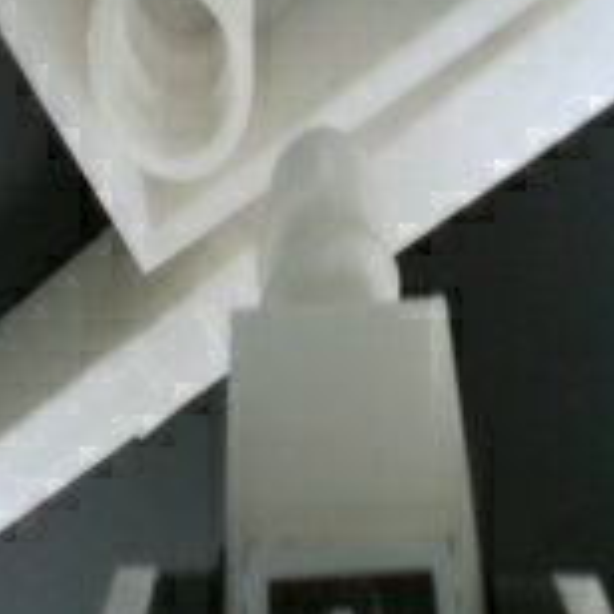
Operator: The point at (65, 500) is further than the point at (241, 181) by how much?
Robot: I'd say 4.3 inches.
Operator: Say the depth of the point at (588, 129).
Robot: It's 7.2 inches away.
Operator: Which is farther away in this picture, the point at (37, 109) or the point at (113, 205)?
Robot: The point at (37, 109), I'd say.
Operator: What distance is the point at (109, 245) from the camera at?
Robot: Somewhere near 7.4 inches.
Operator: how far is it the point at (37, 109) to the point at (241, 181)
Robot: Just about 2.6 inches.
